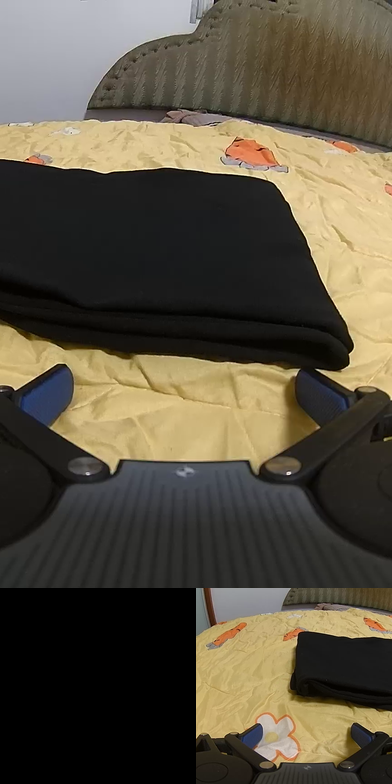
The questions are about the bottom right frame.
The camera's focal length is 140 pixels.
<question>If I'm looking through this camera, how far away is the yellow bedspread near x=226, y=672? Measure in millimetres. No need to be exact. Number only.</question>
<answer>246</answer>
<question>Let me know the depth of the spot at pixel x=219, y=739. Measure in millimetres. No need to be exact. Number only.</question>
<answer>91</answer>
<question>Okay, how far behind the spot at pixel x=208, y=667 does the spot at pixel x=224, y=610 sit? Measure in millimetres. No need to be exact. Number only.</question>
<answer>853</answer>
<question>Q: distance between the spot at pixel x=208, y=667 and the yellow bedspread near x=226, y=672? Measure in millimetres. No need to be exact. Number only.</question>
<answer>73</answer>
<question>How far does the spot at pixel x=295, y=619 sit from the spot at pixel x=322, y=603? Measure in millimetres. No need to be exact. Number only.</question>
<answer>855</answer>
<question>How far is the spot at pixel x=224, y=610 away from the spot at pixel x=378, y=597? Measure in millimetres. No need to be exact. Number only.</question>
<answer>1625</answer>
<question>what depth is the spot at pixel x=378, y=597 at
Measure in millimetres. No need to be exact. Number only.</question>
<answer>1042</answer>
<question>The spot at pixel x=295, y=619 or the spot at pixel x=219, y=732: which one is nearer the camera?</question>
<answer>spot at pixel x=219, y=732</answer>
